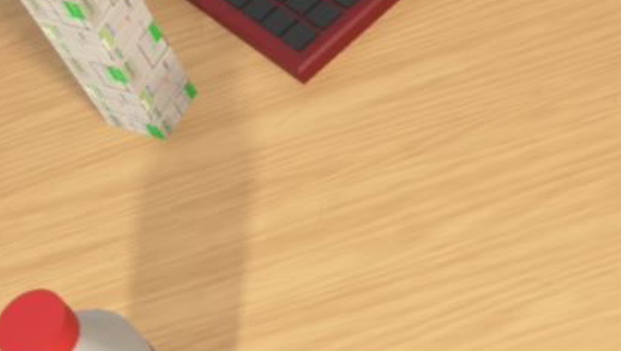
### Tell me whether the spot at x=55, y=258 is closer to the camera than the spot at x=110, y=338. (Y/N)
N

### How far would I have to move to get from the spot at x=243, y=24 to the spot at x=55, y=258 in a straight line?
17.2 cm

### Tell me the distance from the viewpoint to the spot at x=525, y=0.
66.9 cm

